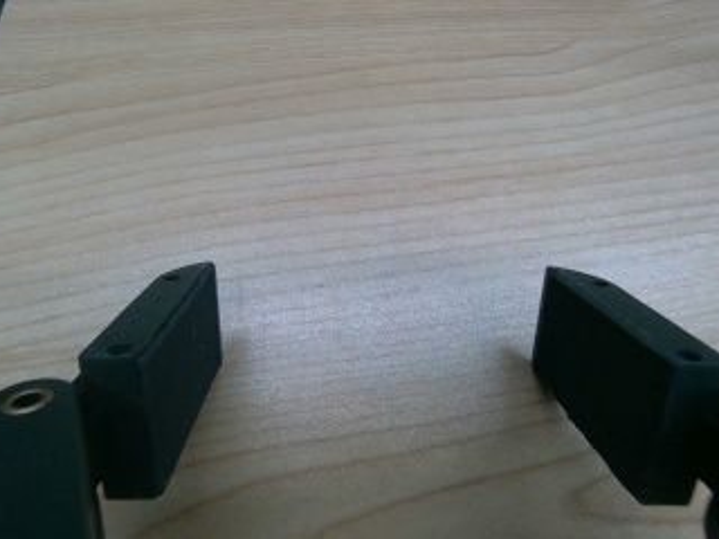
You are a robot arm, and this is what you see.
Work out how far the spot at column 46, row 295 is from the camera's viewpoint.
114 millimetres, roughly.
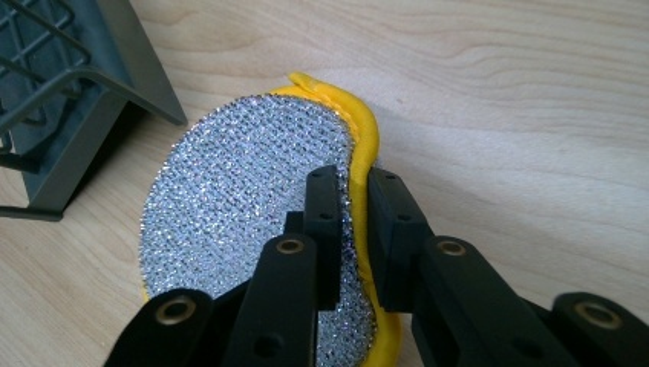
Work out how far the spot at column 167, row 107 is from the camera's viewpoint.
163 millimetres, roughly.
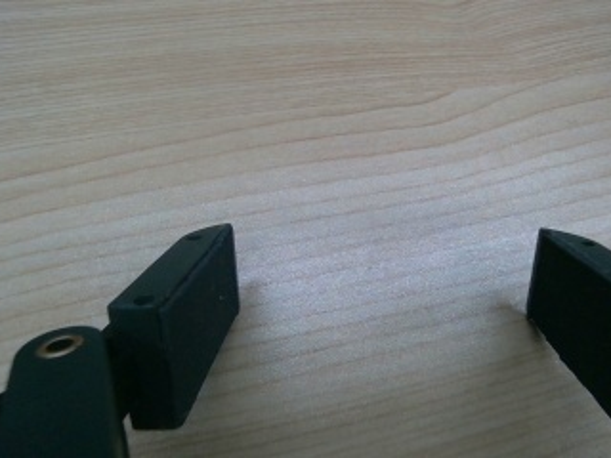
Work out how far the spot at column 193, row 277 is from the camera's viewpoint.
74 millimetres, roughly.
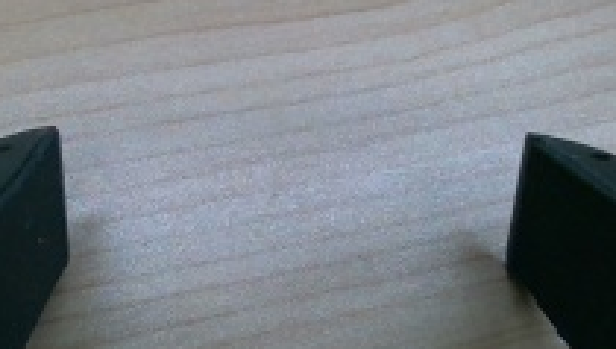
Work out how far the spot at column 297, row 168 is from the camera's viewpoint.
118 millimetres, roughly.
